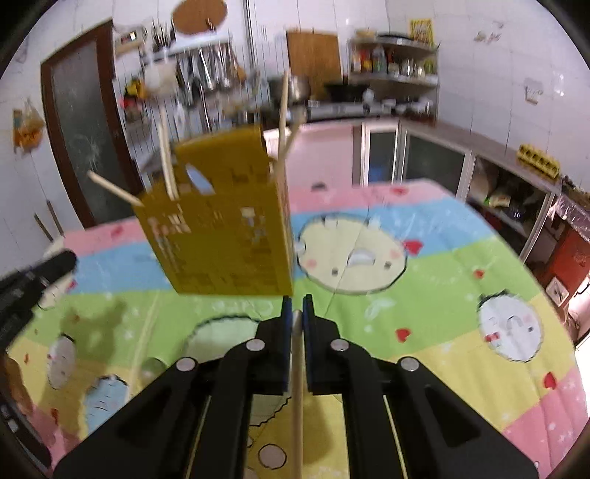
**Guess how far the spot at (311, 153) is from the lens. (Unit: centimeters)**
118.3cm.

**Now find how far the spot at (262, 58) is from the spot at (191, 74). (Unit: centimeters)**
49.3cm.

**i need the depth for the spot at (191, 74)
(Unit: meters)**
0.997m.

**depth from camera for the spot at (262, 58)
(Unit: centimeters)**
115.5cm.

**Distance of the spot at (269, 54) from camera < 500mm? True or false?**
False.

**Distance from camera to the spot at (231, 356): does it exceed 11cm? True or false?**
False.

